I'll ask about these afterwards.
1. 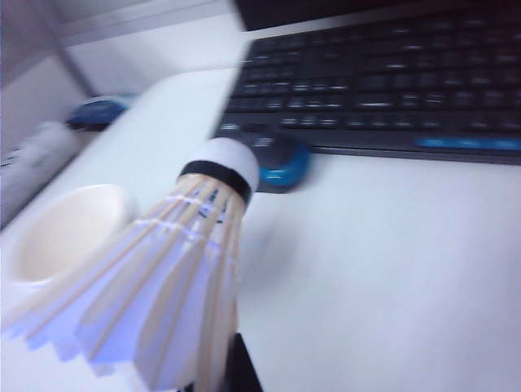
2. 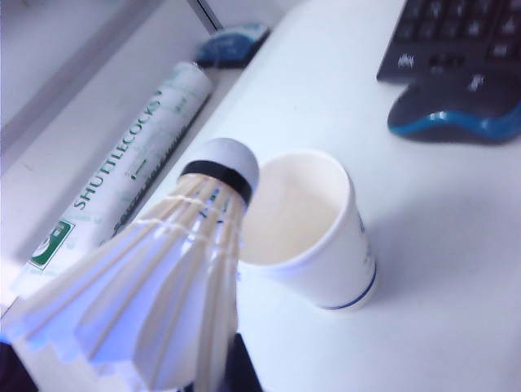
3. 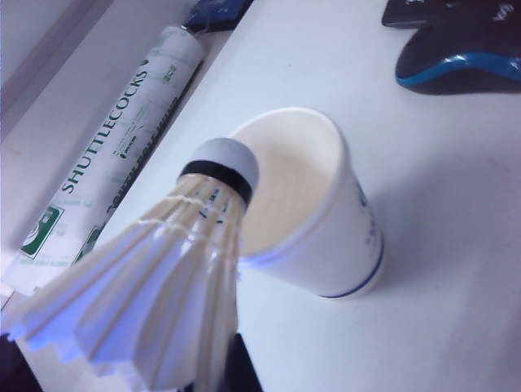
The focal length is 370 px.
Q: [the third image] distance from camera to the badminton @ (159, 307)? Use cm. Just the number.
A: 7.6
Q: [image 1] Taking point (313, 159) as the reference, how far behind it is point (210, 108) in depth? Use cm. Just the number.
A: 13.6
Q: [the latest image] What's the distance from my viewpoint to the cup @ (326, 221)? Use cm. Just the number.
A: 13.4
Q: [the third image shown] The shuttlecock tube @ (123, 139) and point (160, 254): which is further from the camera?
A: shuttlecock tube @ (123, 139)
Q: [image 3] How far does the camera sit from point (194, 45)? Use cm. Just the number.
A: 53.8
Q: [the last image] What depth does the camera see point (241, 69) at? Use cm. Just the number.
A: 38.5
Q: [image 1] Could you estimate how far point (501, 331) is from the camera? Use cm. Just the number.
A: 18.7
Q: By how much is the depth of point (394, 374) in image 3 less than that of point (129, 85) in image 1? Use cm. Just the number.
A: 49.8
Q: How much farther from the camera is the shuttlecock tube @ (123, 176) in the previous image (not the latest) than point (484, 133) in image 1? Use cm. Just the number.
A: 24.3
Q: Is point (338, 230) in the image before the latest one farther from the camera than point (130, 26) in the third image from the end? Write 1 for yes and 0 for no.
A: 0
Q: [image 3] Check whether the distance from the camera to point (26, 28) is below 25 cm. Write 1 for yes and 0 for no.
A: 0
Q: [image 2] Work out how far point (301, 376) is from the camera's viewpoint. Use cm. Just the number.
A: 22.6
